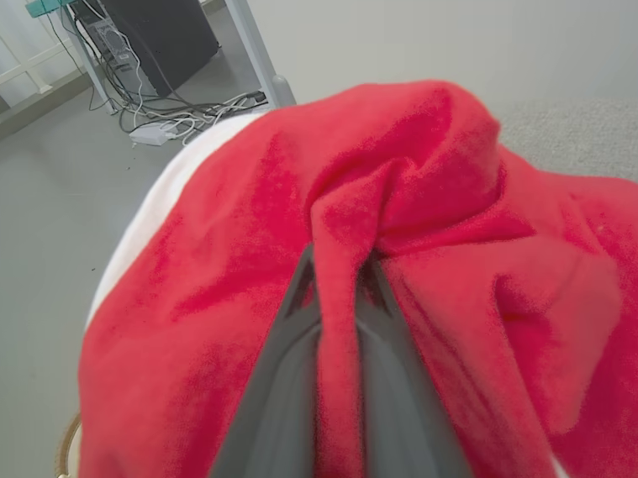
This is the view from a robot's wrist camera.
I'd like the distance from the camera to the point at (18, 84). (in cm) 216.3 cm from the camera.
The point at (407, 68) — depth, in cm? Close to 64.8 cm.
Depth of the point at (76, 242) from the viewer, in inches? Close to 44.7 in.
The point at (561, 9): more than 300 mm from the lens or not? Yes.
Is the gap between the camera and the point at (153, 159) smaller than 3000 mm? Yes.
